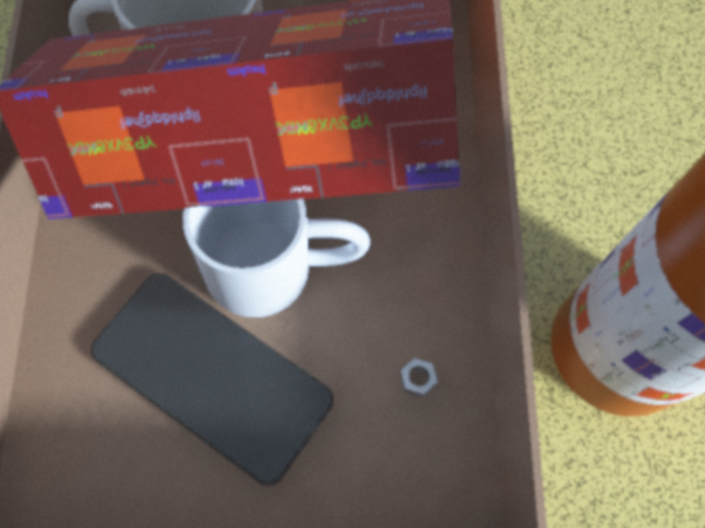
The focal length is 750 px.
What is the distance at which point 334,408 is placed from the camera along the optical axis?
0.45m

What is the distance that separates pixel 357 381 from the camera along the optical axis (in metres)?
0.45

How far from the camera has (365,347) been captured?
1.511ft

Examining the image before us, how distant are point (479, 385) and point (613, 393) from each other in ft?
0.25

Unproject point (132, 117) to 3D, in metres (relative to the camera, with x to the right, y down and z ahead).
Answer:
(-0.106, -0.070, 0.357)

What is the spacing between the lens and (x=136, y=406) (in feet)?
1.45

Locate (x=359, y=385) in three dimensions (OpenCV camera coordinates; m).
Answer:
(0.004, 0.074, 0.452)

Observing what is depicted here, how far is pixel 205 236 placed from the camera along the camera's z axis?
0.45 metres

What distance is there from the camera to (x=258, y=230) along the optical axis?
483 millimetres

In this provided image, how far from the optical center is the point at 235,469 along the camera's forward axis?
1.411 ft

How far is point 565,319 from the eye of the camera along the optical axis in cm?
44.5

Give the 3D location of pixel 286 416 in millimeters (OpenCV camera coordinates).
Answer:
(-39, 90, 435)

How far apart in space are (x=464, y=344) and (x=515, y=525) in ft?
0.37

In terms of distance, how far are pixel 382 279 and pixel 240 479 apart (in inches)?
5.94

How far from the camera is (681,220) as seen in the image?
11.95 inches
